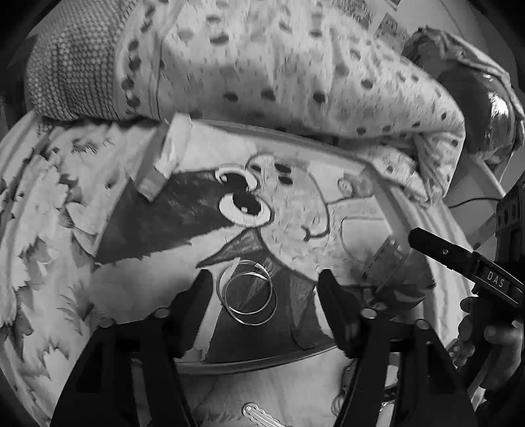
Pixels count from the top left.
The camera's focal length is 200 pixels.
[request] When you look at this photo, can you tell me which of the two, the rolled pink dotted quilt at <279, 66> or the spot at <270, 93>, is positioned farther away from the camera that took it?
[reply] The spot at <270, 93>.
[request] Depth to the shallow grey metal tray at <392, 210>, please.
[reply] Approximately 28.4 centimeters.
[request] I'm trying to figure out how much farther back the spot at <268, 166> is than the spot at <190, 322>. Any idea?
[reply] Approximately 18.2 centimeters.
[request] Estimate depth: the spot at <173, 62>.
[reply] Approximately 14.4 centimeters.
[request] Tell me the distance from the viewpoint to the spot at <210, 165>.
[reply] Approximately 22.5 centimeters.
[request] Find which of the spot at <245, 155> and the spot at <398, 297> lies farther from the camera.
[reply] The spot at <245, 155>.
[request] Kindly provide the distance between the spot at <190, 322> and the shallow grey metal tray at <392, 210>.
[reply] Approximately 32.6 centimeters.
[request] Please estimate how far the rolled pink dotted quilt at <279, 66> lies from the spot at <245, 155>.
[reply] Approximately 12.2 centimeters.
